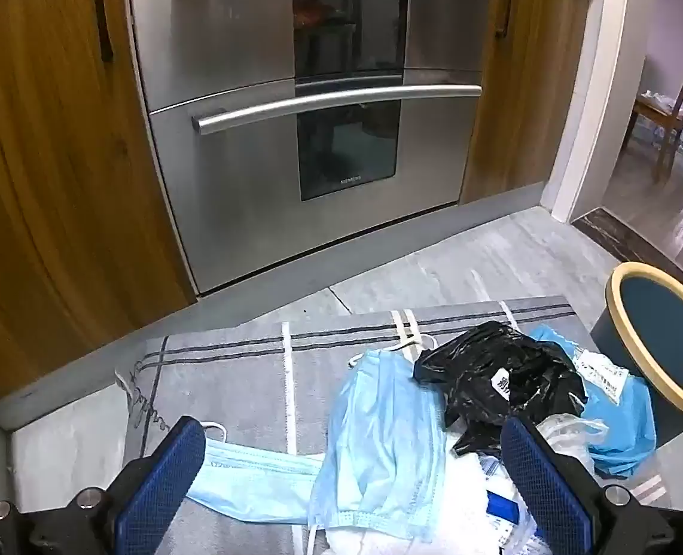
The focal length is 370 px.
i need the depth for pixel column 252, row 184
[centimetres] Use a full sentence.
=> The depth at pixel column 252, row 184 is 51.9 cm.
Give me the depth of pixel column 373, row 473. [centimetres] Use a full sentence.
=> From the lens, pixel column 373, row 473 is about 20.8 cm away.
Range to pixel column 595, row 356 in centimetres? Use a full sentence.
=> Pixel column 595, row 356 is at a depth of 33.3 cm.
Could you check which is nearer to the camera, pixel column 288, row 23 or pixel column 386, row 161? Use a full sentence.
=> Between pixel column 288, row 23 and pixel column 386, row 161, the one that comes first in depth is pixel column 288, row 23.
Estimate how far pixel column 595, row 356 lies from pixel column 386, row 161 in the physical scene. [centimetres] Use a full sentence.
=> Taking depth into account, pixel column 386, row 161 and pixel column 595, row 356 are 46.1 cm apart.
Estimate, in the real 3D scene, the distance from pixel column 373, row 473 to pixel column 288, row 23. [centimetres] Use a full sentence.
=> The distance from pixel column 373, row 473 to pixel column 288, row 23 is 49.9 cm.
